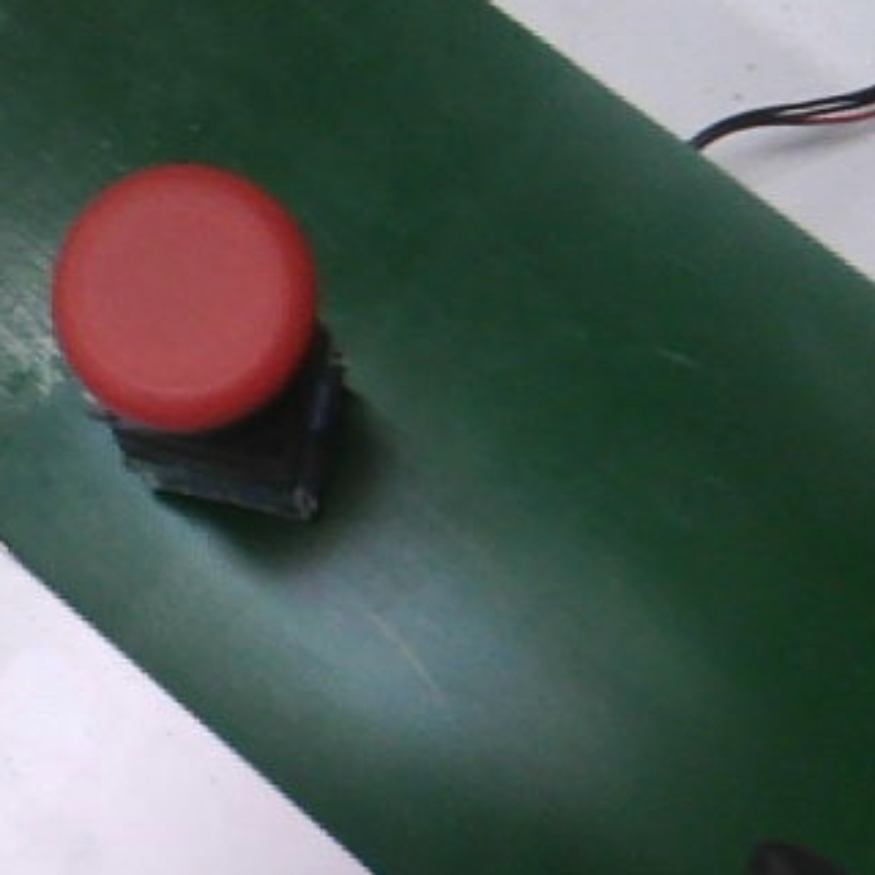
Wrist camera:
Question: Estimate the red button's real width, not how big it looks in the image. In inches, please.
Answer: approximately 1.5 inches

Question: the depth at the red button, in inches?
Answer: approximately 7.7 inches

